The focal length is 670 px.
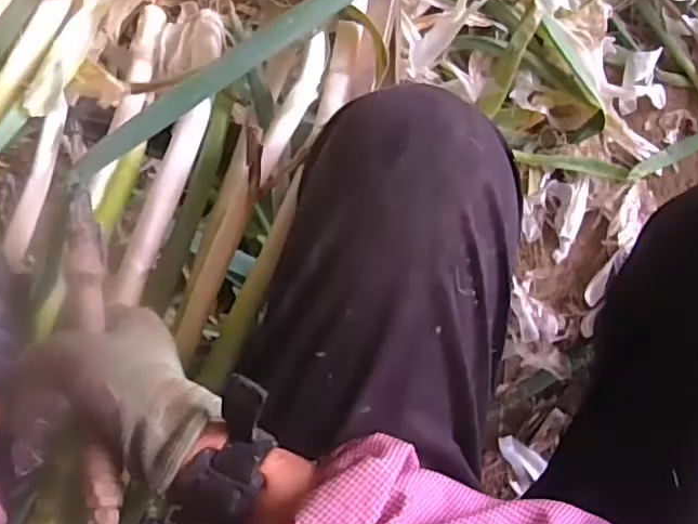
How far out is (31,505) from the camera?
40.3cm

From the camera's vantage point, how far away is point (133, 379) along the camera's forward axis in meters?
0.316

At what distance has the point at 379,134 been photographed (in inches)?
13.53

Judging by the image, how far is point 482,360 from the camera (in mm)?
371

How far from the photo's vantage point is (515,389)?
2.567ft

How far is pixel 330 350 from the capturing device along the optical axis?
34.7 cm

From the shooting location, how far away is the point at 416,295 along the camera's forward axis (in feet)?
1.113

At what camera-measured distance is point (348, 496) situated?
0.289 meters

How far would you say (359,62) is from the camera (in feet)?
1.520
